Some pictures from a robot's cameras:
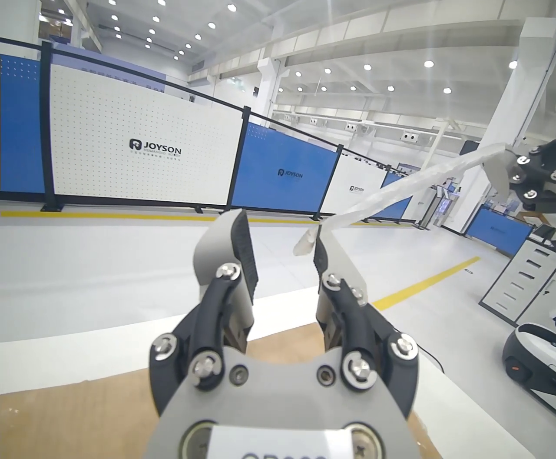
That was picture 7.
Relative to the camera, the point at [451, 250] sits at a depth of 3.95 m.
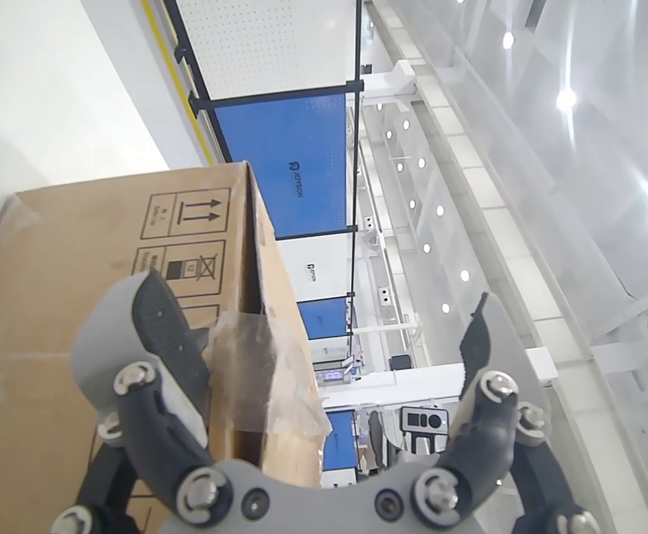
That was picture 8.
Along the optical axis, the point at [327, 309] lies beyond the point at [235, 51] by 2.78 m.
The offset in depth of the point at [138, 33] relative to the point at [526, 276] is -5.39 m.
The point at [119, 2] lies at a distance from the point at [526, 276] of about 7.86 m.
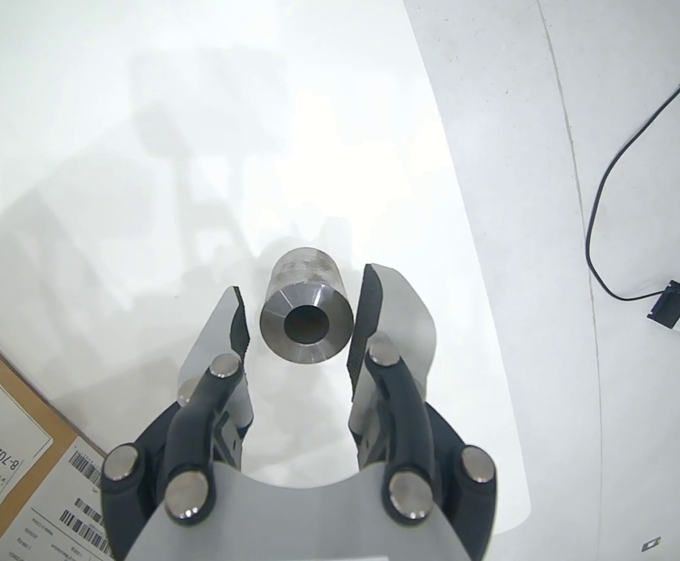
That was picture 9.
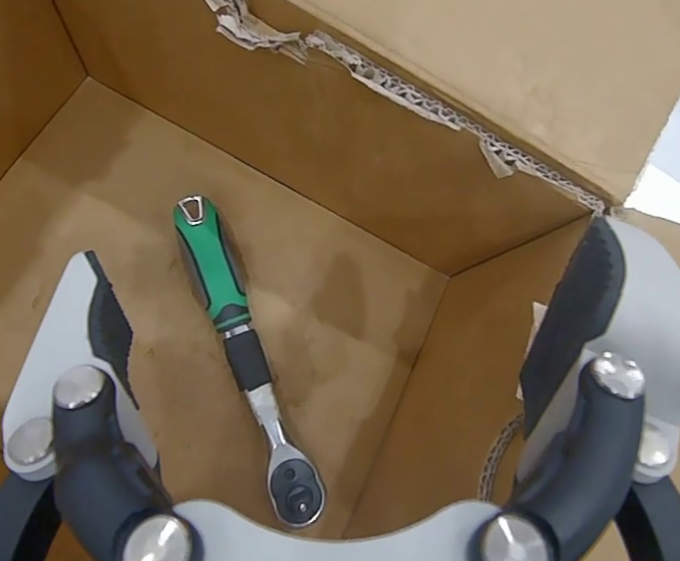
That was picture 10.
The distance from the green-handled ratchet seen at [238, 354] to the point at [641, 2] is 0.27 m.
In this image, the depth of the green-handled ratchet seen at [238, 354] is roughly 0.29 m.
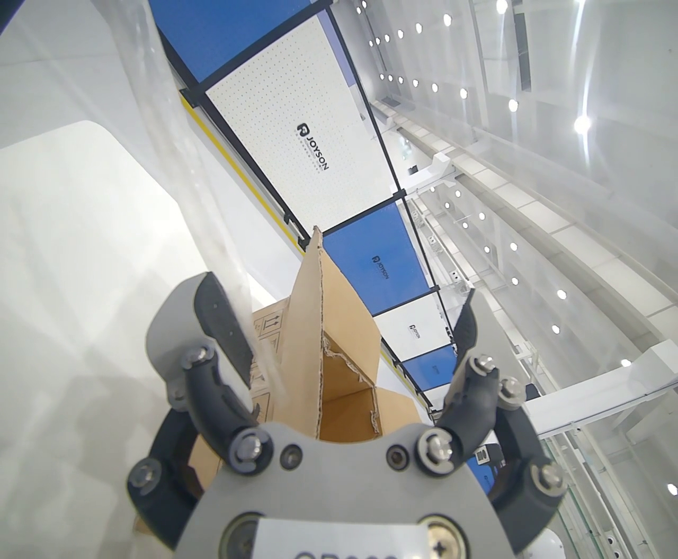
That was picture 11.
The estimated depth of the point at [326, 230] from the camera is 2.56 m.
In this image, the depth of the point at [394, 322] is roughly 3.63 m.
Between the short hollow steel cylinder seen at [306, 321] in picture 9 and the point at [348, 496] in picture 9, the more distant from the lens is the short hollow steel cylinder seen at [306, 321] in picture 9.
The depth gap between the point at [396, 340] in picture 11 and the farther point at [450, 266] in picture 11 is 4.83 m.
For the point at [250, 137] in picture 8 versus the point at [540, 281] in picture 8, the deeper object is the point at [540, 281] in picture 8.
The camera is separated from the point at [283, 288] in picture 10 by 0.32 m.
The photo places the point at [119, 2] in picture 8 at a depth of 1.36 m.
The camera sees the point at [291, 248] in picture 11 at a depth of 2.41 m.
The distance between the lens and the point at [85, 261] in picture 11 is 0.27 m.
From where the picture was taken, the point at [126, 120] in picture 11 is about 1.17 m away.
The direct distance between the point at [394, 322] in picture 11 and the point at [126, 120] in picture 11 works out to 3.35 m.
